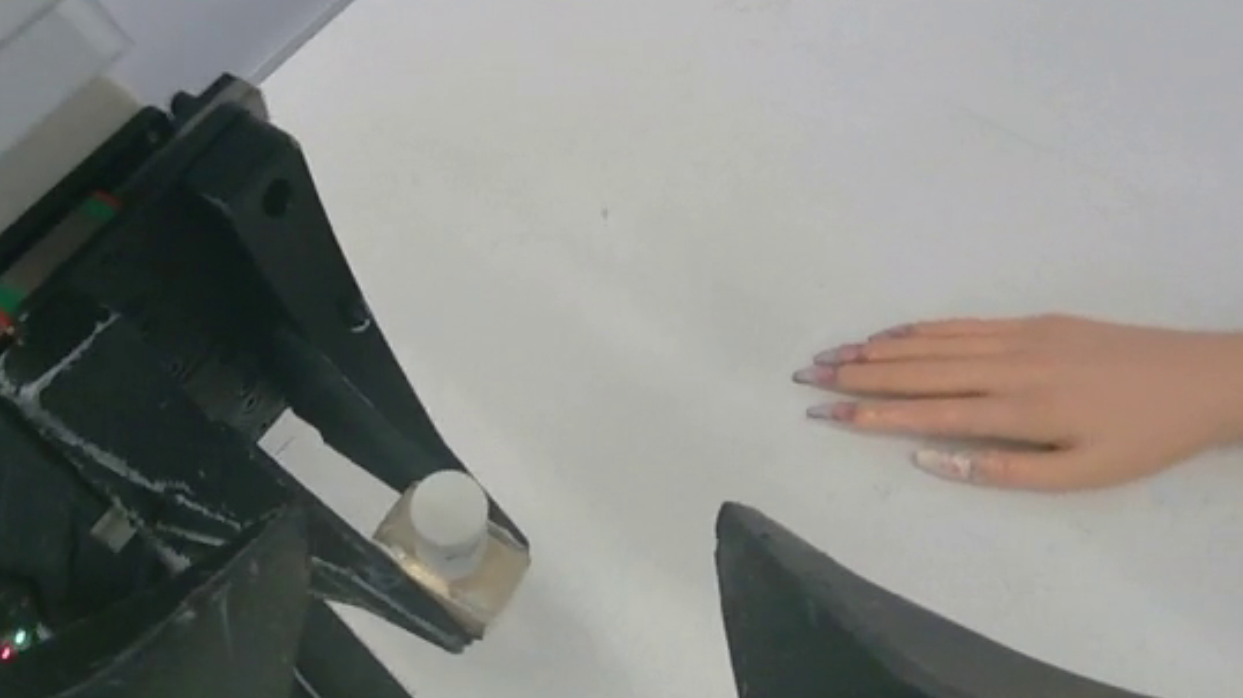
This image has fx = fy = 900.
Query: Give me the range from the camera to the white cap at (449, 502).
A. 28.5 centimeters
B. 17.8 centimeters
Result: B.
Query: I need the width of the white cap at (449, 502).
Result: 1.4 centimeters.
